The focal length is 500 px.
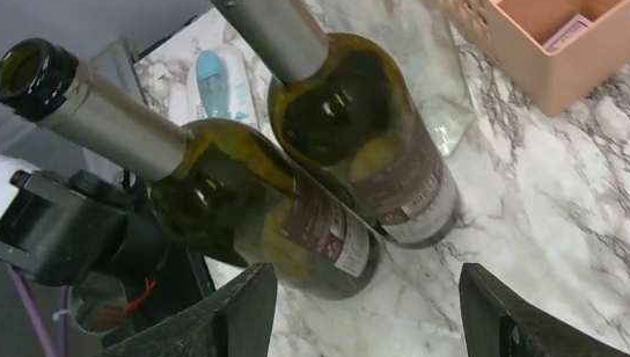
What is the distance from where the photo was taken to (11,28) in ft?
1.973

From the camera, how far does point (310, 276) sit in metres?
0.330

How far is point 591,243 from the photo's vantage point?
346mm

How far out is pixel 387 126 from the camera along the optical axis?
25.2cm

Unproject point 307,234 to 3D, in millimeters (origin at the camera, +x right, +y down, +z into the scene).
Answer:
(-3, 33, 300)

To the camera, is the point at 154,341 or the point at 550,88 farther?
the point at 550,88

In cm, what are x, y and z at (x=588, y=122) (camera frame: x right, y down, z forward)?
(22.0, -4.6, 38.0)

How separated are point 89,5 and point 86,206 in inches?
12.43

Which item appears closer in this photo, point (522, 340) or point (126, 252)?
point (522, 340)

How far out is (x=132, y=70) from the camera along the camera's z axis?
25.05 inches

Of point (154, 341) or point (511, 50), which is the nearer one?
point (154, 341)

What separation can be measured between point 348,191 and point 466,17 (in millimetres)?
240

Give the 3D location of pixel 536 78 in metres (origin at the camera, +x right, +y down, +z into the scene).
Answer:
(0.168, -0.076, 0.365)

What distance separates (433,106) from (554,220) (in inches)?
5.19

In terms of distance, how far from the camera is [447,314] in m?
0.373

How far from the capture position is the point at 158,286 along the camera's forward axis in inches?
19.39

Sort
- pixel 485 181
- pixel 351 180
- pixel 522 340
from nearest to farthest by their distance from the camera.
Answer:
pixel 522 340
pixel 351 180
pixel 485 181

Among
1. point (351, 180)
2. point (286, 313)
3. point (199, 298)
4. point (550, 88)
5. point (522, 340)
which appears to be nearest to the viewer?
point (522, 340)

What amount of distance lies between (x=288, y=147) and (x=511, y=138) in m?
0.229

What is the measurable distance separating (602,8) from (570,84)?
73 millimetres

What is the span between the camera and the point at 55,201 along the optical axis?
39.0 centimetres

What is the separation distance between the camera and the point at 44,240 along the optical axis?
38.7 centimetres
